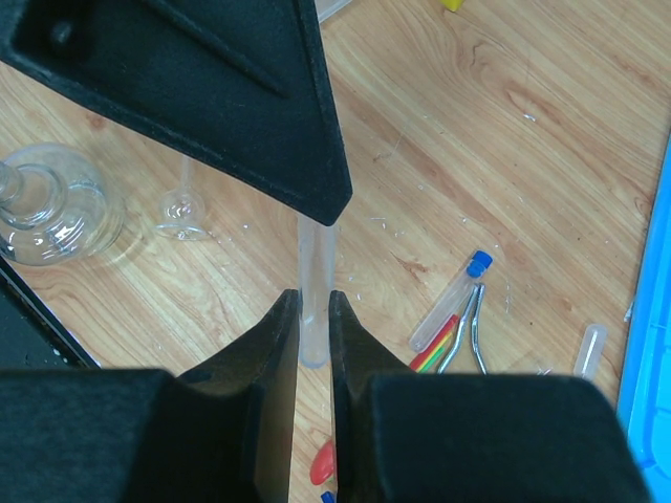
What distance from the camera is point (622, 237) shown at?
11.66 inches

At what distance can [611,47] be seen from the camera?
1.055ft

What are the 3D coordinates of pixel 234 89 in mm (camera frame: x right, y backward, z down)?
(-23, -94, -37)

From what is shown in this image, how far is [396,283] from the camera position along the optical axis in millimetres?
289

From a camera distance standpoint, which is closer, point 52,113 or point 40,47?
point 40,47

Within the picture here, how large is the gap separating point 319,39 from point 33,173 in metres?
0.22

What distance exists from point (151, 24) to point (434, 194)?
24.4 cm

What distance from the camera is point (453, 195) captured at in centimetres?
30.0

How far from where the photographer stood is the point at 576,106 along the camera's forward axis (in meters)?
0.31

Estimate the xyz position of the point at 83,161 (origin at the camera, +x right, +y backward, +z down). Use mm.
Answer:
(-158, -257, -55)

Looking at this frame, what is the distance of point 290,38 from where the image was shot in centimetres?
9.3

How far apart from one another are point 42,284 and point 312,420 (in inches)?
8.42

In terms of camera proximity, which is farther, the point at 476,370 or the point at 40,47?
the point at 476,370

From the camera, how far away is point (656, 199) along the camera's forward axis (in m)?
0.30

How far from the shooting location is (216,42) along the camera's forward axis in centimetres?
8.6

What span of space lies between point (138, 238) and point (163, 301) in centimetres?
5.0

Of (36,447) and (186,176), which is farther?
(186,176)
